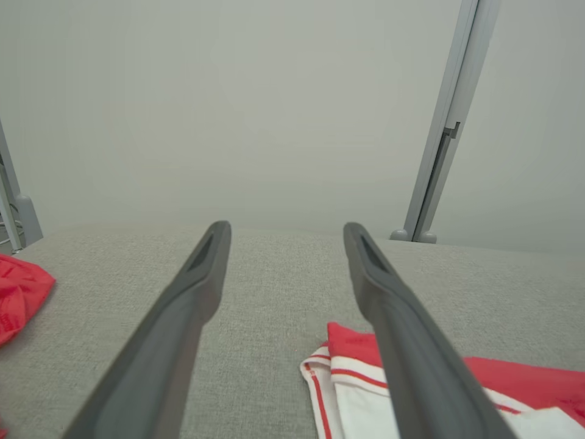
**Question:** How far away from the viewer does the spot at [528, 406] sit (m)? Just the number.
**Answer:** 0.200

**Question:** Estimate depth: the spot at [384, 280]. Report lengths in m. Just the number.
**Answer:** 0.080

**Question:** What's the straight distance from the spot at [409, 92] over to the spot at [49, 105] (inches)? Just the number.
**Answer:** 30.9

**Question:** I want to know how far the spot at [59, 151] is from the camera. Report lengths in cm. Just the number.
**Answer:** 69.4

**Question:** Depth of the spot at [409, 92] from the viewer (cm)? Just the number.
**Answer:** 59.1

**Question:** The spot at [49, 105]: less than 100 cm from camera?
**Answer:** Yes.

